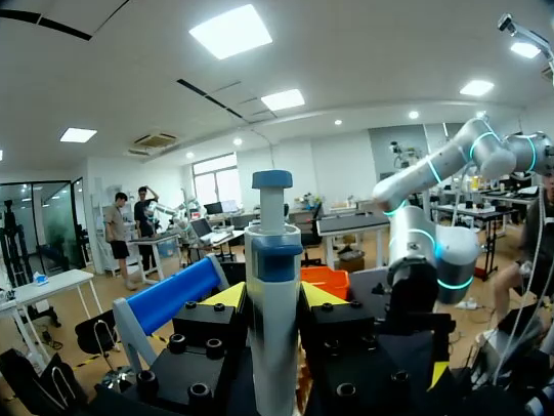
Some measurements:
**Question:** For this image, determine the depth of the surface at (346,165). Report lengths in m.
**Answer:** 5.185m

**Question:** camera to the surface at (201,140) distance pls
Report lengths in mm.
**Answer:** 4410mm

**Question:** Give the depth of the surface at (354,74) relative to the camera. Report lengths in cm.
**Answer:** 249.6cm

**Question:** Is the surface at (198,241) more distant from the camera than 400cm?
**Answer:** No

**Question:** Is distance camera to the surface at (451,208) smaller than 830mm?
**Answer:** No

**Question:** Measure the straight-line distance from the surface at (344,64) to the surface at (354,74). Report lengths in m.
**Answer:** 0.364m

